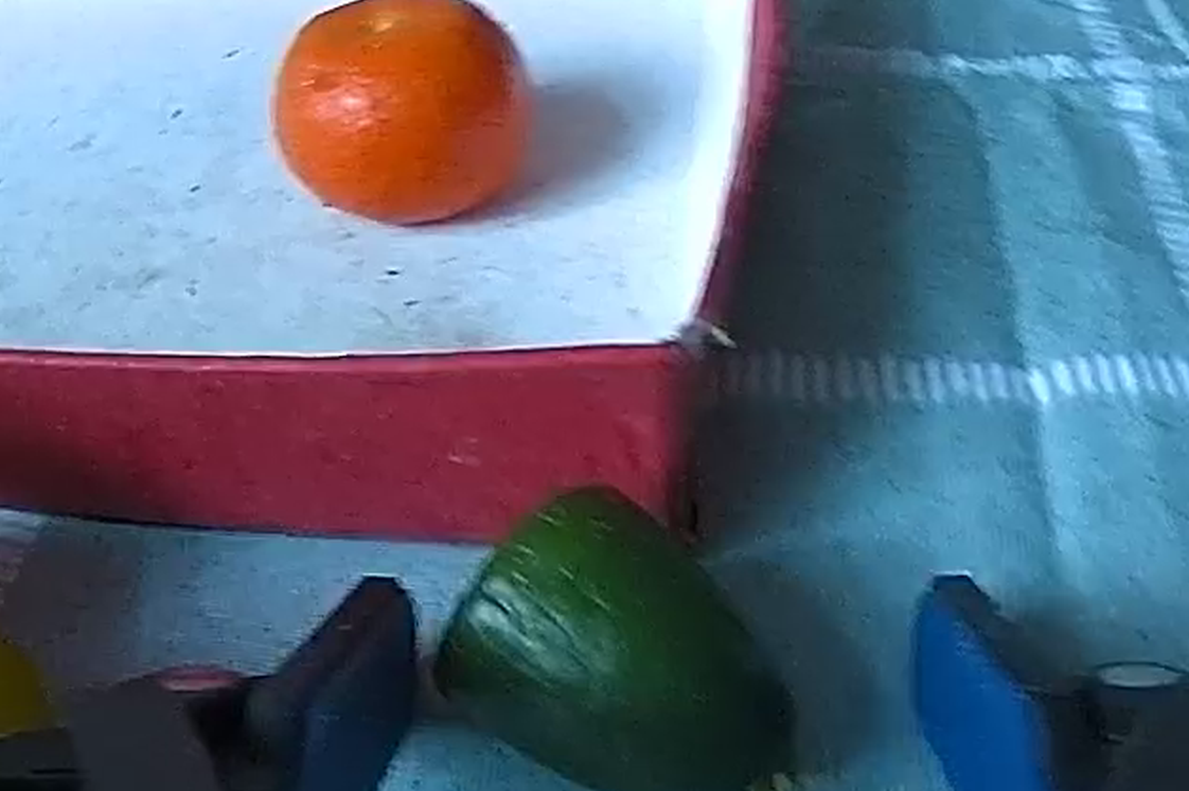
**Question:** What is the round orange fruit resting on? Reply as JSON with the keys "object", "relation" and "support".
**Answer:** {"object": "round orange fruit", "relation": "on", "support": "white surface with red sides"}

**Question:** how big is the green wedge-shaped fruit at [612, 678] lengthwise
A rough figure will do.
**Answer:** 39 mm

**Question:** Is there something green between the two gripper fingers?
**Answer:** Yes, a green object is between the gripper fingers.

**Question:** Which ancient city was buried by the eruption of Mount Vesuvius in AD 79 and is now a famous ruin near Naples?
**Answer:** Pompeii

**Question:** Can I get the width of the green wedge-shaped fruit at [612, 678]? A rough figure will do.
**Answer:** 28 mm

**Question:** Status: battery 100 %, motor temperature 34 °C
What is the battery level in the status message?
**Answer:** 100 %

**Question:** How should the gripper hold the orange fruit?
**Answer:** Gently, so it isn't squashed.

